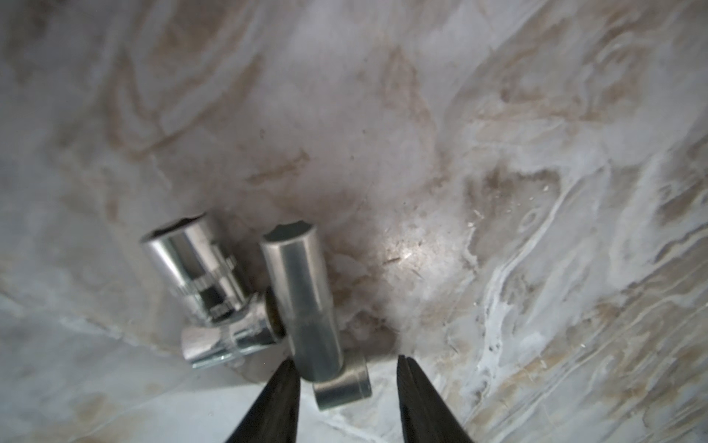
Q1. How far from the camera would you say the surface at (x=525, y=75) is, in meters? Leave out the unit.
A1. 0.069

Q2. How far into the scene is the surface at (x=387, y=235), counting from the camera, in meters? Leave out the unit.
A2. 0.081

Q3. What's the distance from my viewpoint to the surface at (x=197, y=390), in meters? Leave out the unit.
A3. 0.095

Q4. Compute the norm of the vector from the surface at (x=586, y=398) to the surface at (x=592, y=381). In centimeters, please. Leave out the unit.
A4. 1.2

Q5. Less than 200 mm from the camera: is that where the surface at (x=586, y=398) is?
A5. Yep.

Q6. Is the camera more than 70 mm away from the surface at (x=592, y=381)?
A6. Yep.

